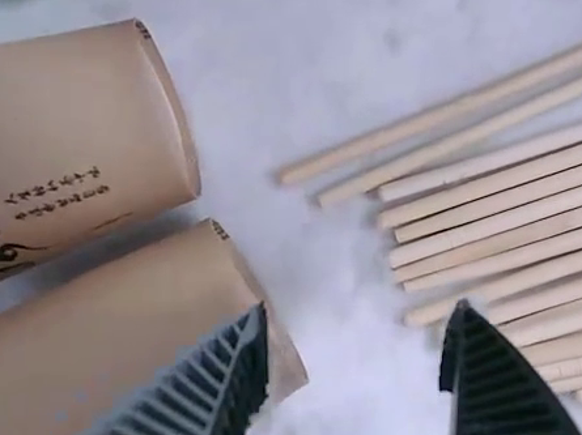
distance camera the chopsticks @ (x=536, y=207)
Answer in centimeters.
Maybe 18.2 cm.
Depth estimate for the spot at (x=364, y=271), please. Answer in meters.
0.192 m.
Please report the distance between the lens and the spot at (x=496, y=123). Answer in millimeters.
That's 185 mm.
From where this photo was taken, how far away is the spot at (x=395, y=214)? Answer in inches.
It's about 7.5 in away.
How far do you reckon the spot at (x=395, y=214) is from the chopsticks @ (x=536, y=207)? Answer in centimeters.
Looks like 4.3 cm.
